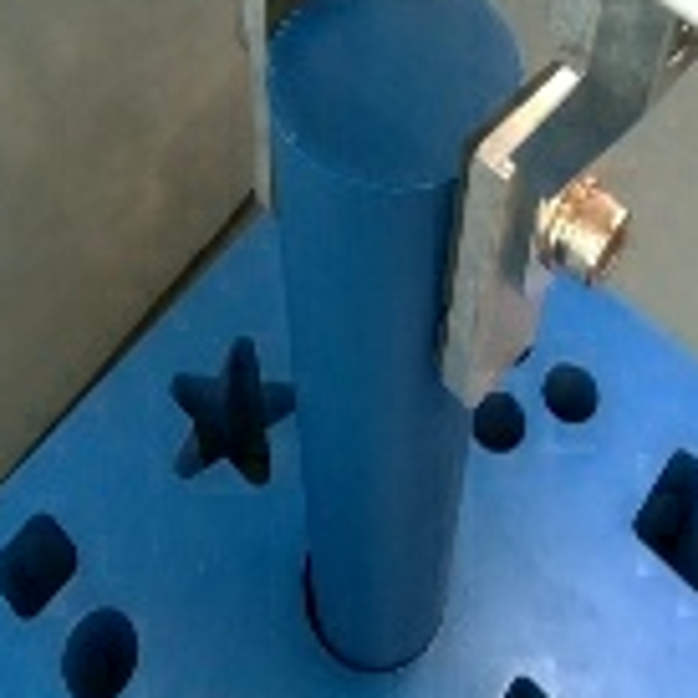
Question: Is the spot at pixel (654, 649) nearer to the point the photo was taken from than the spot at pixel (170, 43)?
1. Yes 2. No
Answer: 1

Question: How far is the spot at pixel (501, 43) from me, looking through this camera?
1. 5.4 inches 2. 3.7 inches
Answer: 1

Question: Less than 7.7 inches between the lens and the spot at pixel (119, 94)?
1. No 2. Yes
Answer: 1

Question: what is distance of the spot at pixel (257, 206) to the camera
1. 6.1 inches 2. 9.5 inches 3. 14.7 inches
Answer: 3

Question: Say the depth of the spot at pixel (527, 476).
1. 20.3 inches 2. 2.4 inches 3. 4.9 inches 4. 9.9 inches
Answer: 4

